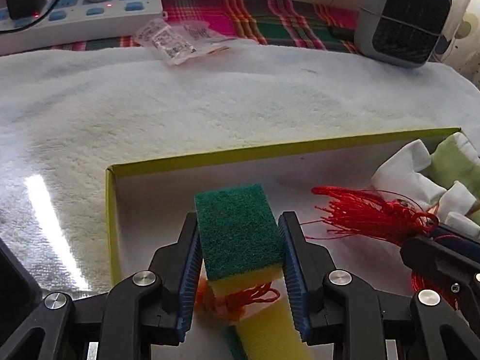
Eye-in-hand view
[request] Is the white towel at column 144, row 106 closer to the image's right edge than to its left edge?
[reply] no
[request] If a hand at the photo's centre reaches for the white towel at column 144, row 106, does it go left or right?
[reply] left
[request] Scanning the image from left to right, is the grey heater at column 403, row 13 passed before the power strip at column 56, row 23?
[reply] no
[request] If something is placed just right of the plastic packet at column 178, row 40 in the picture, is it on the side of the plastic packet at column 178, row 40 that faces the grey heater at column 403, row 13?
[reply] yes
[request] If x runs from the photo's left edge rightward, is the power strip at column 56, row 23's x minus the green-topped yellow sponge at column 238, row 232's x negative?
[reply] yes
[request] If an ultrasonic sensor beside the lens pinged both, which echo would return last: the power strip at column 56, row 23 or the green-topped yellow sponge at column 238, row 232?
[reply] the power strip
